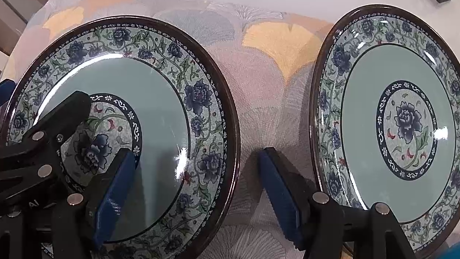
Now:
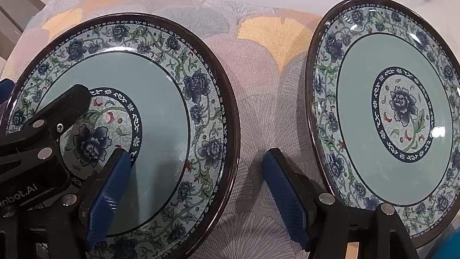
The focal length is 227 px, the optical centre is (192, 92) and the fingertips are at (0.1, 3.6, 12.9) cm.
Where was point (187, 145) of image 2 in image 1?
[187, 157]
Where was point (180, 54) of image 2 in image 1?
[182, 62]
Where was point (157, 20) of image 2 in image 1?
[159, 24]
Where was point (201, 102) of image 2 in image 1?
[202, 114]
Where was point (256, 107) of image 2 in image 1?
[258, 121]
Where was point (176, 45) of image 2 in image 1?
[178, 52]
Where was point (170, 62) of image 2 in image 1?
[171, 69]
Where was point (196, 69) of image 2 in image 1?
[198, 79]
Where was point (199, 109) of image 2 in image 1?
[200, 121]
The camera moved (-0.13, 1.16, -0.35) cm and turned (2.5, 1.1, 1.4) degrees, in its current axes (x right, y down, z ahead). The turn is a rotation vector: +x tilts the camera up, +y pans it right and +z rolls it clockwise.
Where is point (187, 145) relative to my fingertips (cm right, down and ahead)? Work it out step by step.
Same point in image 1: (187, 157)
Lens distortion: small
Without the rotation = (187, 157) rotated by (-2.5, -1.1, -1.4) degrees = (184, 168)
Disparity in y = 168 - 145 = 23 px
Pixels from centre = 168 - 92 = 76 px
Depth = (focal length * move down - pixels from centre * move ahead) / disparity = (227 * 1.16 - 76 * (-0.35)) / 23 = (263.32 - (-26.6)) / 23 = 289.92 / 23 = 12.6 cm
Right of the camera = (x - centre x) * depth / focal length = (187 - 192) * 12.6 / 227 = -0.3 cm
Down from the camera = (y - centre y) * depth / focal length = (145 - 92) * 12.6 / 227 = 2.9 cm
From the fingertips = (right, down, depth) - fingertips = (-0.3, 2.9, 12.6) - (0.1, 3.6, 12.9) = (-0.4, -0.7, -0.3) cm
Between the fingers? yes
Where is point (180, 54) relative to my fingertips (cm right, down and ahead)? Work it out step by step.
Same point in image 1: (182, 62)
Lens distortion: small
Without the rotation = (182, 62) rotated by (-2.5, -1.1, -1.4) degrees = (177, 72)
Disparity in y = 72 - 54 = 18 px
Pixels from centre = 72 - 92 = -20 px
Depth = (focal length * move down - pixels from centre * move ahead) / disparity = (227 * 1.16 - (-20) * (-0.35)) / 18 = (263.32 - 7) / 18 = 256.32 / 18 = 14.2 cm
Right of the camera = (x - centre x) * depth / focal length = (180 - 192) * 14.2 / 227 = -0.8 cm
Down from the camera = (y - centre y) * depth / focal length = (54 - 92) * 14.2 / 227 = -2.4 cm
From the fingertips = (right, down, depth) - fingertips = (-0.8, -2.4, 14.2) - (0.1, 3.6, 12.9) = (-0.9, -6.0, 1.3) cm
Between the fingers? no
